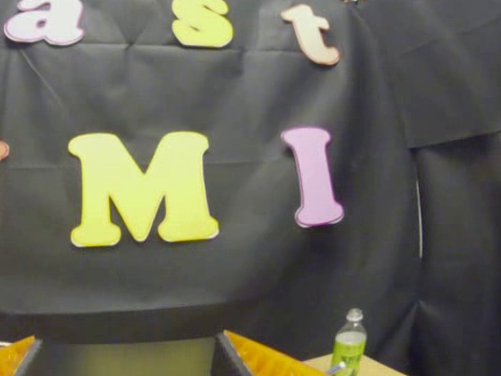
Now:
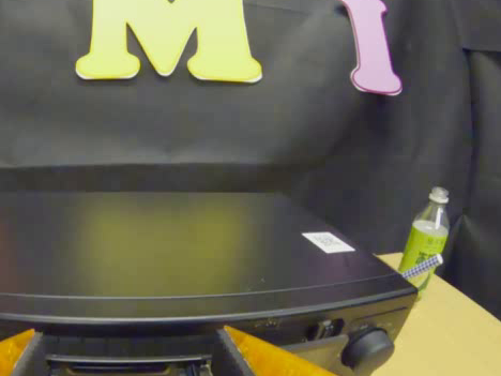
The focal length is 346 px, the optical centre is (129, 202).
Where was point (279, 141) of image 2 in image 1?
[235, 281]
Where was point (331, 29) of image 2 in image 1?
[278, 174]
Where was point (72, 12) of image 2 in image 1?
[65, 185]
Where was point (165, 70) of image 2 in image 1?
[140, 236]
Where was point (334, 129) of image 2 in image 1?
[282, 263]
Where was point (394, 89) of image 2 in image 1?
[336, 217]
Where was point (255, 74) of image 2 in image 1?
[213, 231]
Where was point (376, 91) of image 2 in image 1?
[319, 223]
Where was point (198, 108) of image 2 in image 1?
[168, 263]
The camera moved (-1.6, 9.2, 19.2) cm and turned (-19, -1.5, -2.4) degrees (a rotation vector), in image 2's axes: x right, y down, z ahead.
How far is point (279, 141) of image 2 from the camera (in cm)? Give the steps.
Match in image 1: (235, 281)
Lens distortion: too large to triangulate
Depth by eye ≈ 58.3 cm
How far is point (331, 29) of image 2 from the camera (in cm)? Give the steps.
Match in image 1: (278, 174)
Lens distortion: too large to triangulate
Depth by eye ≈ 52.7 cm
